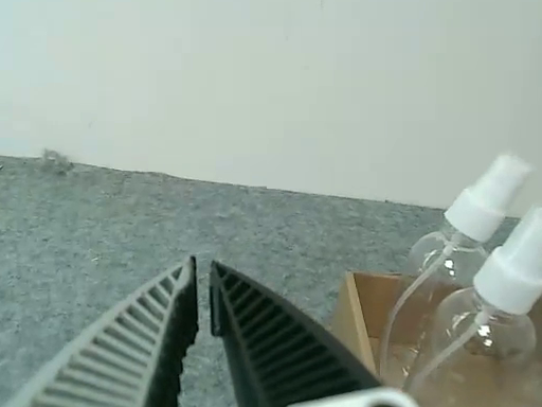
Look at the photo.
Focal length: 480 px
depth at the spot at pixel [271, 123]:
45.4 cm
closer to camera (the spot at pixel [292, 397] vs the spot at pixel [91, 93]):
the spot at pixel [292, 397]
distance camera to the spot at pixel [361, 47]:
41.1 cm
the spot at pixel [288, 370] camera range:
9.0 cm
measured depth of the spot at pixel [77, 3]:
39.6 cm
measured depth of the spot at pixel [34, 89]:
44.0 cm
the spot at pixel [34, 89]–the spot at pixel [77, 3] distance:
9.6 cm
